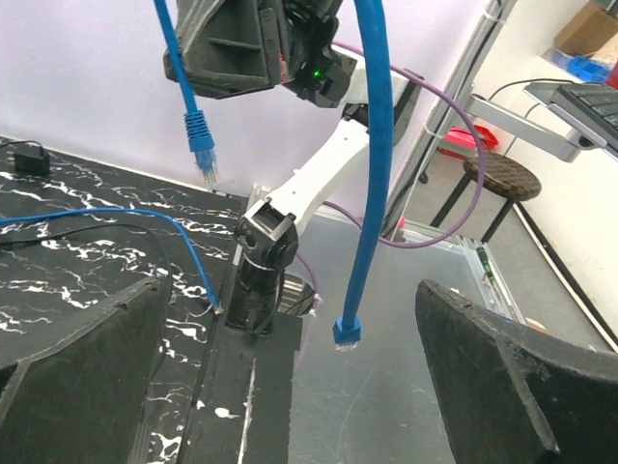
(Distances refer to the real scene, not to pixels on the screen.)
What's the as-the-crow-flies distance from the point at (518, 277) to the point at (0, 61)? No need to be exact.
2.66 m.
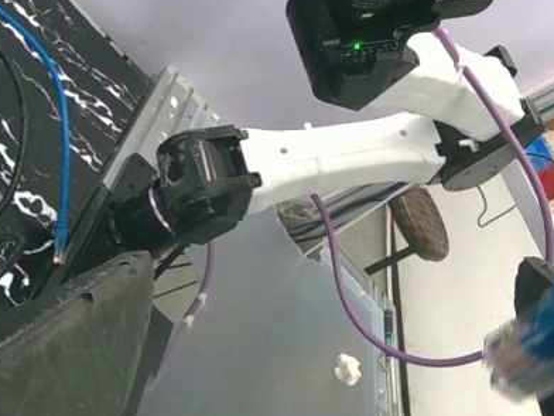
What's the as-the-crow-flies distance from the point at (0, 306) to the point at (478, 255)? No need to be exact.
3.04 m.
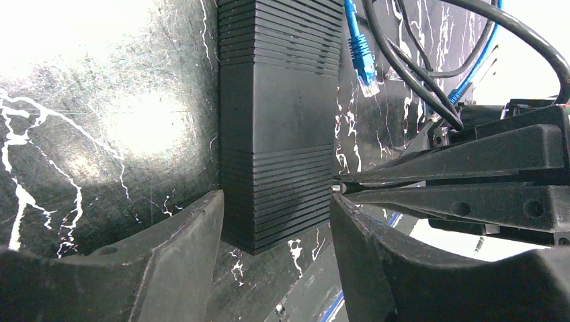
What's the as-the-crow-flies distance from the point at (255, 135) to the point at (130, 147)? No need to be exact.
0.05 m.
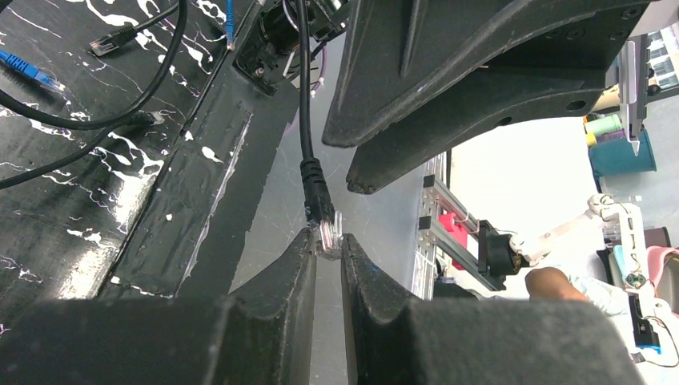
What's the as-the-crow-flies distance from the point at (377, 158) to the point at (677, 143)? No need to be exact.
2.85 m.
